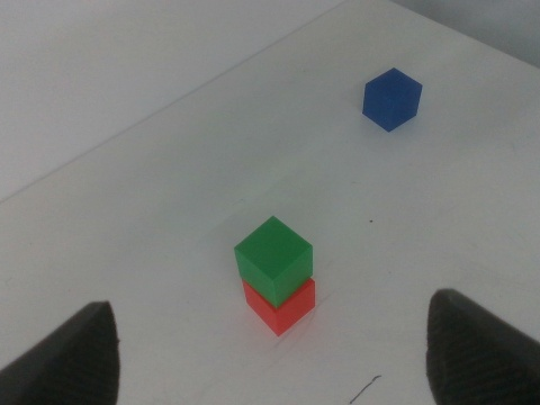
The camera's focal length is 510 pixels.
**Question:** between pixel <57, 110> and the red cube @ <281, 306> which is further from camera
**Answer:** pixel <57, 110>

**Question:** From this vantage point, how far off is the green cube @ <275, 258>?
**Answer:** approx. 17.7 inches

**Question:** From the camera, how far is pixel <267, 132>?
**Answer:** approx. 28.7 inches

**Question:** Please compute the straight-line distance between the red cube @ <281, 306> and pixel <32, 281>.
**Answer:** approx. 11.9 inches

